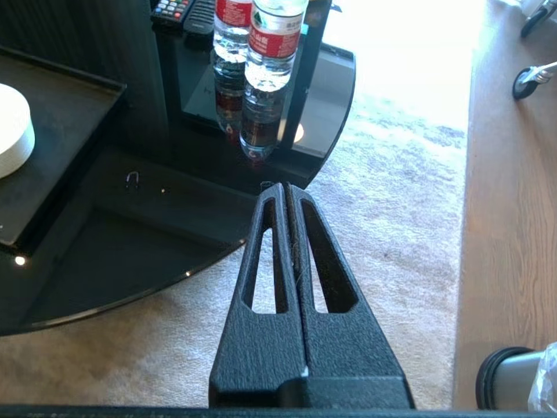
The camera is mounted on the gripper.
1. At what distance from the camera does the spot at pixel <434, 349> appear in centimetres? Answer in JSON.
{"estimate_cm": 84.0}
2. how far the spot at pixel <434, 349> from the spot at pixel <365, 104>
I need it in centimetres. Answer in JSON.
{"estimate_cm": 71.7}
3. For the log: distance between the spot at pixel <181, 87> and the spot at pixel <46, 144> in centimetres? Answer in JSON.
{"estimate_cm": 19.0}
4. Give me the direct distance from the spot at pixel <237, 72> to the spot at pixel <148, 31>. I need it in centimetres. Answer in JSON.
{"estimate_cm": 15.8}
